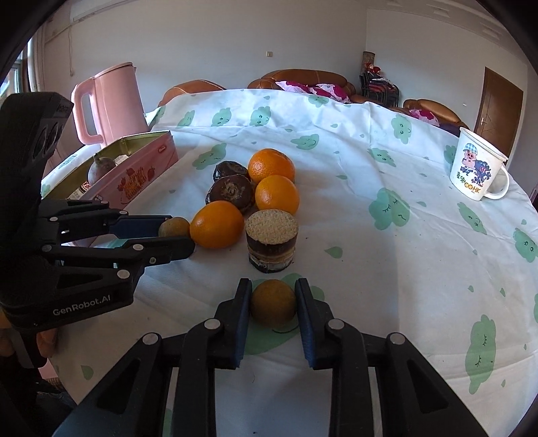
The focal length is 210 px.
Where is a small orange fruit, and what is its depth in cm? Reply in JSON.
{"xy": [217, 226], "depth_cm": 13.9}
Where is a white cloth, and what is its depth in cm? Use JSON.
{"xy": [430, 264], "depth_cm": 13.5}
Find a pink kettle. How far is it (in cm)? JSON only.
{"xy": [122, 97], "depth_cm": 30.0}
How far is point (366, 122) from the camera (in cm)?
31.8
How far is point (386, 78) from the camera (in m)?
2.795
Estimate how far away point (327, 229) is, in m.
0.167
